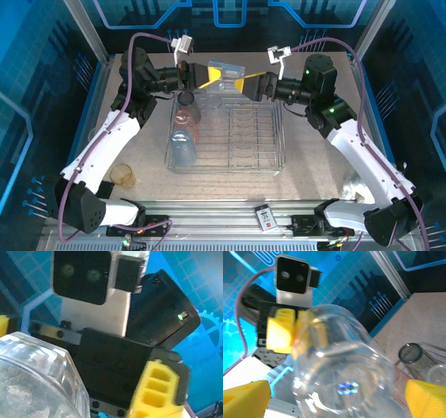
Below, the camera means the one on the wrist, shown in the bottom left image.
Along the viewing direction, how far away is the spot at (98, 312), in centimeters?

21.6

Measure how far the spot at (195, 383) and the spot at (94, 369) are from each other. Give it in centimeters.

66.4

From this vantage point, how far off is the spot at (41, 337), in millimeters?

222

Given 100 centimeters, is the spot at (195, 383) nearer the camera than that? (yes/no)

Yes

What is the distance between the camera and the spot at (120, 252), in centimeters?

19.1

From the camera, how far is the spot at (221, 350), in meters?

0.796

